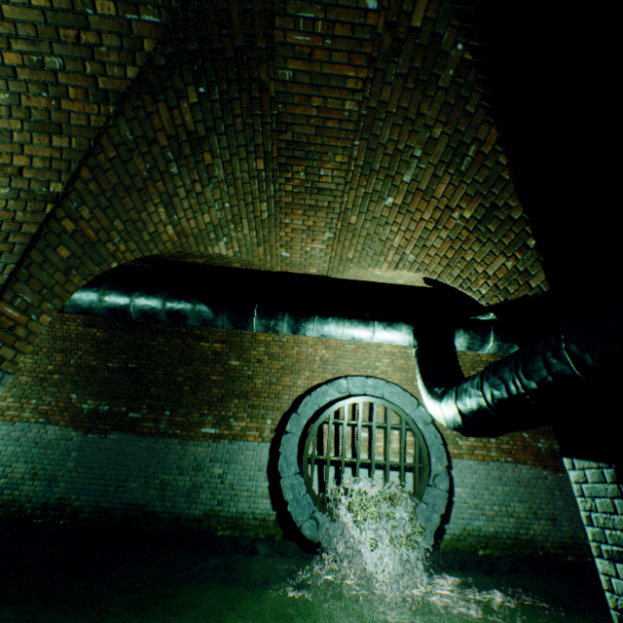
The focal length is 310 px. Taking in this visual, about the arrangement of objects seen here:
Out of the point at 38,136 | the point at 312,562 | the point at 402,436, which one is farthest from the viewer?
the point at 402,436

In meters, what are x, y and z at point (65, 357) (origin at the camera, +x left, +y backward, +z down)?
(5.42, -6.88, 1.02)

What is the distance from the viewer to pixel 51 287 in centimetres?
278

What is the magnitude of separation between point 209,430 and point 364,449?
11.0 ft

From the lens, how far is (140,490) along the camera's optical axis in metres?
6.07

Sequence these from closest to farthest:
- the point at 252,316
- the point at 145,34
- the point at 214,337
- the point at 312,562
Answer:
1. the point at 145,34
2. the point at 252,316
3. the point at 312,562
4. the point at 214,337

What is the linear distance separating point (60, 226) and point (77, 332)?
5.22 meters

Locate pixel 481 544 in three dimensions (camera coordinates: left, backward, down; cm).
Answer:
(-331, -607, 454)

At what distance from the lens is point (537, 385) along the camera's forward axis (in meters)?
2.26

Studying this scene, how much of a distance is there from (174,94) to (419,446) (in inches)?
270

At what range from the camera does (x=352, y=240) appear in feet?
14.8

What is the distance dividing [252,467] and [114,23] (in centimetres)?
673

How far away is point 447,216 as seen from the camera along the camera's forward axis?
11.1ft

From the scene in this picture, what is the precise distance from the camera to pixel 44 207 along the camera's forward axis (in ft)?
8.45

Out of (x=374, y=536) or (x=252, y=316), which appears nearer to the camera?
(x=252, y=316)

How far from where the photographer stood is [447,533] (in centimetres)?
611

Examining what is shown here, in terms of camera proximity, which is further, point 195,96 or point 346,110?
point 346,110

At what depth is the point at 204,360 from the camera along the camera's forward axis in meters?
6.96

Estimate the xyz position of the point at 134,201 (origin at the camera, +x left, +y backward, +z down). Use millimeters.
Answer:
(1795, -3164, -1112)

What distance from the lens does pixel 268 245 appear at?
4.79m

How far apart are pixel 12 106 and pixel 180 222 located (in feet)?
5.25

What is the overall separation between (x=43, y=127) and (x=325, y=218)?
2.95 metres
